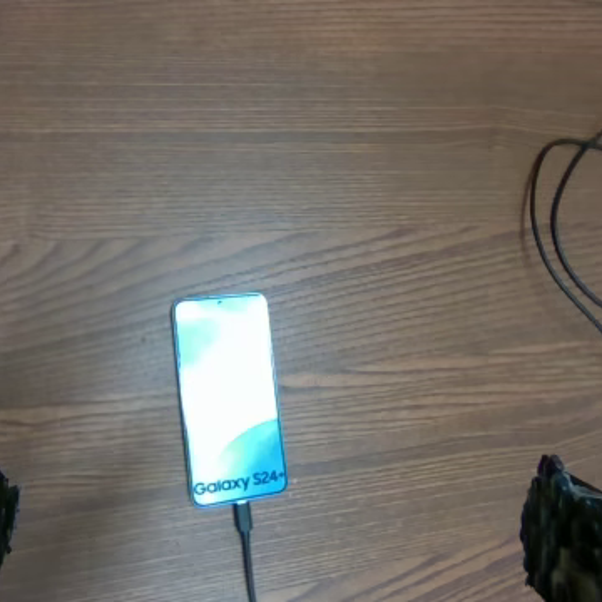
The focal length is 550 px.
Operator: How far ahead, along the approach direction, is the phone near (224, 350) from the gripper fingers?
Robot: 29.7 centimeters.
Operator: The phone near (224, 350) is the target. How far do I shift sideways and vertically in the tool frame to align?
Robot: 4.0 centimeters left, then 15.0 centimeters down.
